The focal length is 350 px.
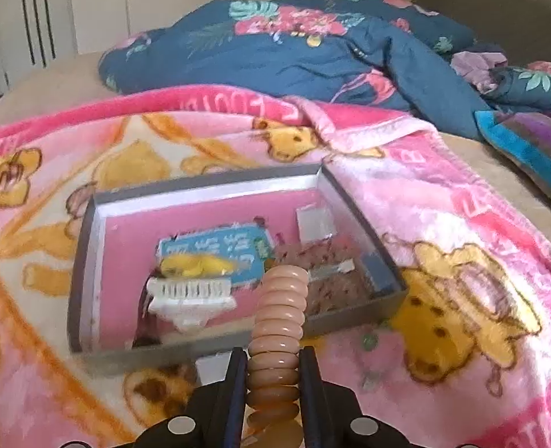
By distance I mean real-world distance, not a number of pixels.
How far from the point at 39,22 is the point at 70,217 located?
313.5 cm

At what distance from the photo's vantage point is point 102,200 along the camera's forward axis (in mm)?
401

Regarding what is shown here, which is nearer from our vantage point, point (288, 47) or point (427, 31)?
point (288, 47)

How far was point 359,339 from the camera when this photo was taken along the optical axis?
0.302m

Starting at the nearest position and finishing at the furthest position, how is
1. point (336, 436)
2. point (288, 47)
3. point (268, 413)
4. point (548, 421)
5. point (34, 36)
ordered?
1. point (336, 436)
2. point (268, 413)
3. point (548, 421)
4. point (288, 47)
5. point (34, 36)

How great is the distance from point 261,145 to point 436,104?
0.419m

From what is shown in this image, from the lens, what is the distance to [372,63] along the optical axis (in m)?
0.686

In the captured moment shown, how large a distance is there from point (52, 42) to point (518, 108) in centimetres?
337.4

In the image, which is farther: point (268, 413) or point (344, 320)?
point (344, 320)

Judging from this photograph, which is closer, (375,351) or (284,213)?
(375,351)

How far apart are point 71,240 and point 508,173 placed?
79.8cm

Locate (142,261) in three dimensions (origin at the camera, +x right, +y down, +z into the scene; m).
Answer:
(-0.144, 0.038, 0.360)

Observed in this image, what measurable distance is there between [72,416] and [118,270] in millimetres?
166

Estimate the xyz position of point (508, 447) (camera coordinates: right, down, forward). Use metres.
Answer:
(0.210, 0.187, 0.213)

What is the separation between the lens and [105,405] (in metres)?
0.232

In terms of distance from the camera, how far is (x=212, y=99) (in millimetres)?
601

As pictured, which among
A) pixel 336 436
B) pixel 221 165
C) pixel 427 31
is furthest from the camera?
pixel 427 31

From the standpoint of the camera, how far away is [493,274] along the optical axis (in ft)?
1.199

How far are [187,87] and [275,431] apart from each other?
62.9cm

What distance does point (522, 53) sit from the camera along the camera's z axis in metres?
1.128

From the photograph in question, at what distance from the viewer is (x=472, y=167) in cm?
61.3

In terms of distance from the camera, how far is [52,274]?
0.332m

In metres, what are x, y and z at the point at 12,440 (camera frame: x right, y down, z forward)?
(-0.216, 0.165, 0.184)
